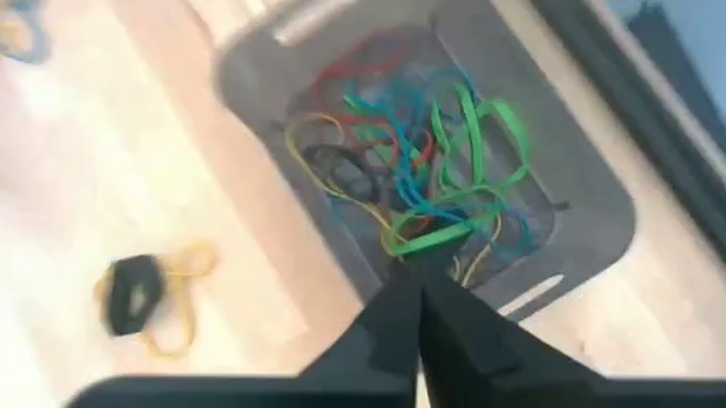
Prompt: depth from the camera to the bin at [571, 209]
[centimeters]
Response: Around 27.6 centimeters.

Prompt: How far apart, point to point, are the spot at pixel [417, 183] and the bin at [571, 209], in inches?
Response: Around 3.8 inches.

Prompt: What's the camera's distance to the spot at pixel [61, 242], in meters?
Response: Around 0.322 meters.

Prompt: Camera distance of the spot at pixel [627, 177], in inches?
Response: Around 11.0 inches.

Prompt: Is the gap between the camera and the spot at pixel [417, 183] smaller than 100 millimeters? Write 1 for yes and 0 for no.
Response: 0

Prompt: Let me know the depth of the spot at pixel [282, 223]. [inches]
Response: Around 12.0 inches.

